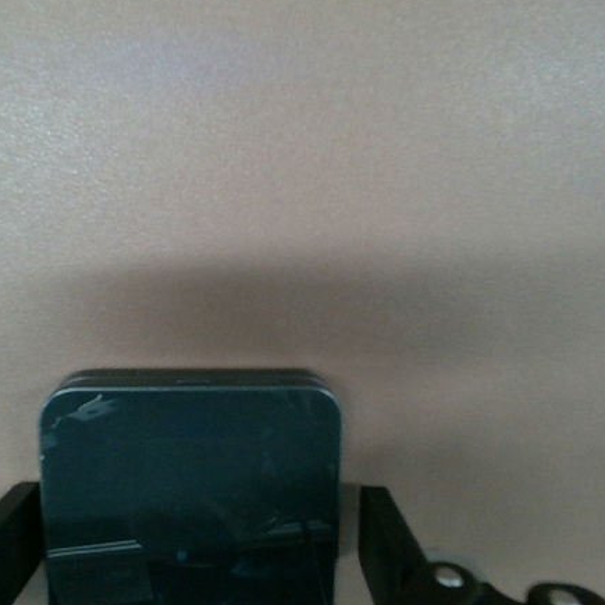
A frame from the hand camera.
> How distant is the phone seen at (191, 511) from the gripper fingertips?
3.4cm
